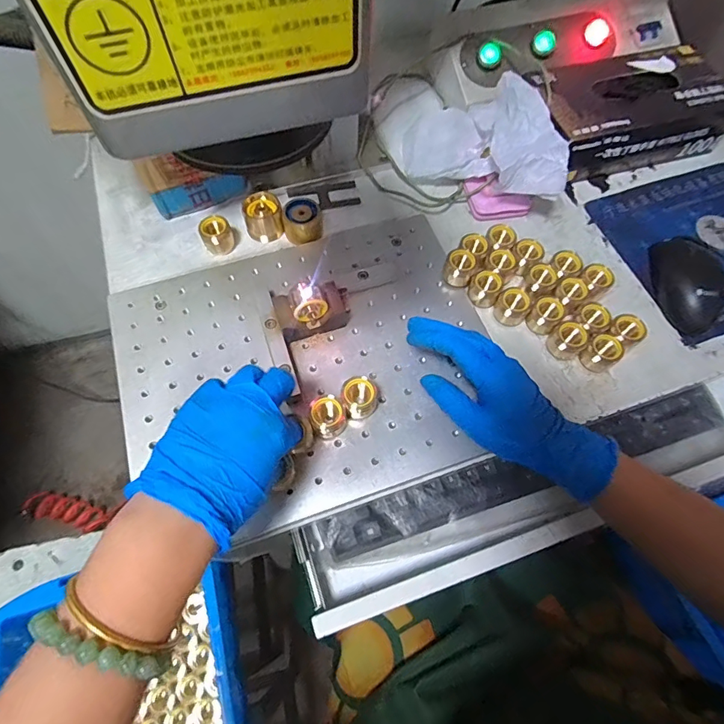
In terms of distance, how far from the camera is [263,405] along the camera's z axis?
0.293 meters

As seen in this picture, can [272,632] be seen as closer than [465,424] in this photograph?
No

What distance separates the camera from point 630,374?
0.427m

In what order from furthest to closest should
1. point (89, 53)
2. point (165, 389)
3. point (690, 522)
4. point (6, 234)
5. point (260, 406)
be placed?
point (6, 234)
point (165, 389)
point (690, 522)
point (260, 406)
point (89, 53)

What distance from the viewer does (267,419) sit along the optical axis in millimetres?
287

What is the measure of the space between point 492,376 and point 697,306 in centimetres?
24.8

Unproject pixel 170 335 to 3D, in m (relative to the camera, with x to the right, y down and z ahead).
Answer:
(-0.183, -0.025, 0.431)

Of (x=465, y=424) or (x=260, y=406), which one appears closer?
(x=260, y=406)

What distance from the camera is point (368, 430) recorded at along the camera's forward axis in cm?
39.4

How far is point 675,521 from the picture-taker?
1.086 ft

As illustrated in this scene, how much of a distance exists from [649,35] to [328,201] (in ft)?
1.550

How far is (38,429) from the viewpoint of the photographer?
3.383ft

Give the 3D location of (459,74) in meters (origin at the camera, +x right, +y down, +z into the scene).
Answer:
(0.119, -0.351, 0.552)

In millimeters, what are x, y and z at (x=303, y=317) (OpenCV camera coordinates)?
(-52, -40, 406)

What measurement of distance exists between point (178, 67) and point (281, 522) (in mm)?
314

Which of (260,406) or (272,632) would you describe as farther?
(272,632)

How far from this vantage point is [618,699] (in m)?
0.404

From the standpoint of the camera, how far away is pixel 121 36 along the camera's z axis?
126 millimetres

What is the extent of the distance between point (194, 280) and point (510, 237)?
12.87 inches

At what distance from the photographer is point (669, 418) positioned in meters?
0.473

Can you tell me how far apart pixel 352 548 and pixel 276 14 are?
397 millimetres

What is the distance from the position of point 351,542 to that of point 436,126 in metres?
0.471

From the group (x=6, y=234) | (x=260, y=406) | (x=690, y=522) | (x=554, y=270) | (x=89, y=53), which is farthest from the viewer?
(x=6, y=234)
